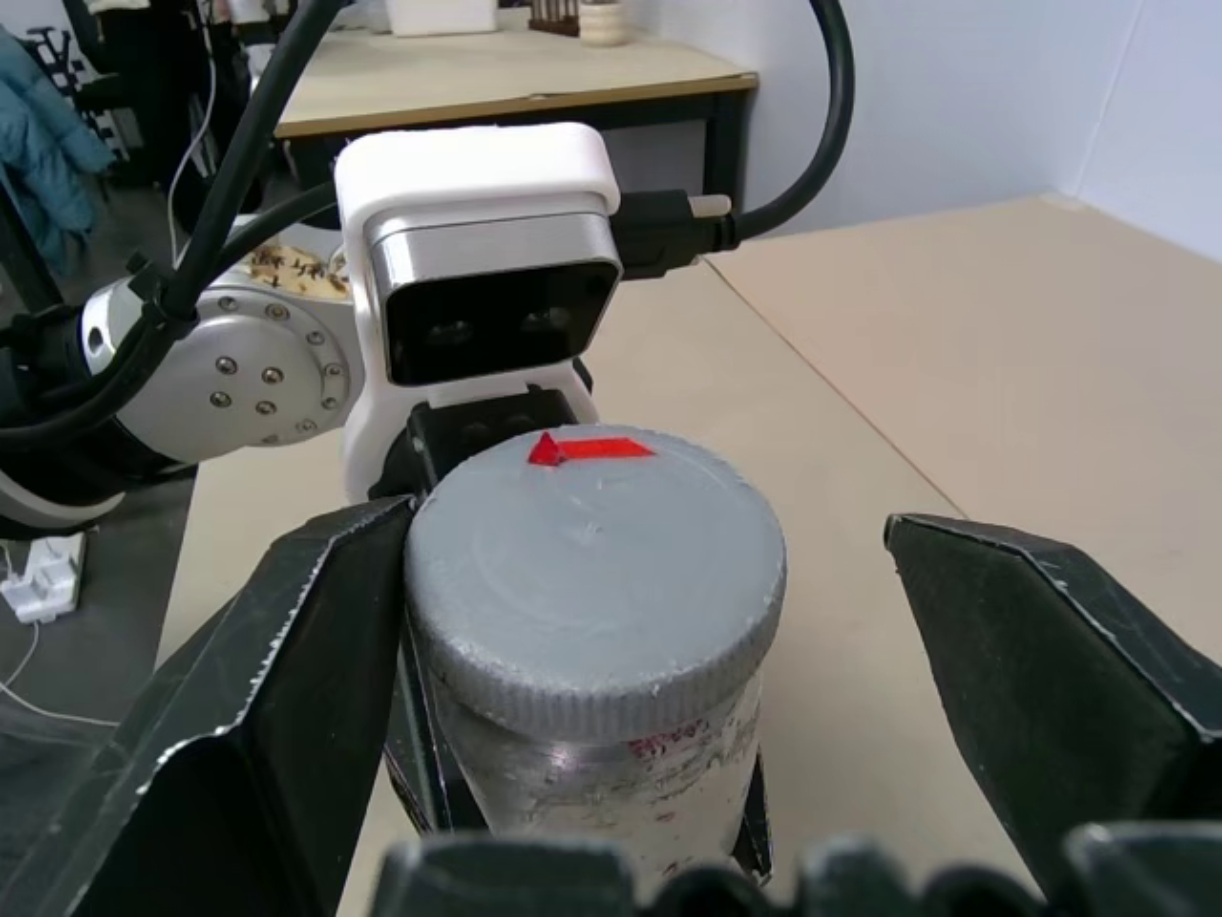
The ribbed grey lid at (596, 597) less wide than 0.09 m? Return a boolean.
true
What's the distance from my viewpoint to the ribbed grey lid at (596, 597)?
That's 8.4 cm.
